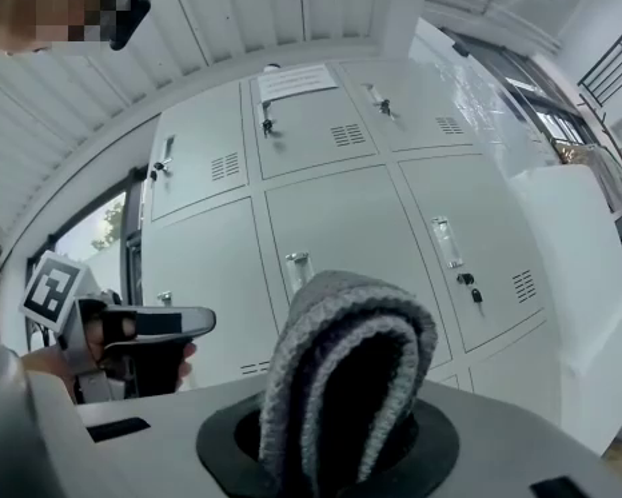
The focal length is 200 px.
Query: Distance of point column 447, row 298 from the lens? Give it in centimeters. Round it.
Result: Somewhere near 32 centimeters.
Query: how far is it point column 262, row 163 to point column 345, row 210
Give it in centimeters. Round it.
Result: approx 21 centimeters
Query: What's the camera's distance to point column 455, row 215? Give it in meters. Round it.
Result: About 0.36 meters.
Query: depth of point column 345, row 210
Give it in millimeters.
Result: Estimated at 384 millimeters.
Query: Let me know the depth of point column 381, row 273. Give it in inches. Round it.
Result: Point column 381, row 273 sits about 14 inches away.
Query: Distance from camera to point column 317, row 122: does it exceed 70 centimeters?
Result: no
